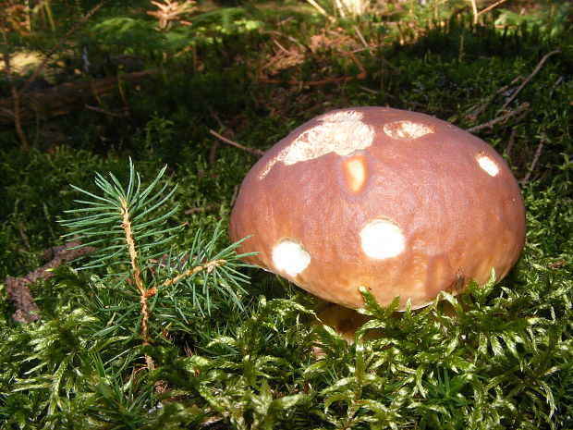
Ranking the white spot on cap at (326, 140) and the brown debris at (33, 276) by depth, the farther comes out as the brown debris.
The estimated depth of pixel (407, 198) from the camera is 0.219 m.
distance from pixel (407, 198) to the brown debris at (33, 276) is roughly 0.202 m
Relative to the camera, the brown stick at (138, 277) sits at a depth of 0.208 m.
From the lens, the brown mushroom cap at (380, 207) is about 0.218 m away.
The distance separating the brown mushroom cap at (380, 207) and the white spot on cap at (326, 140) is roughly 0.045 m.
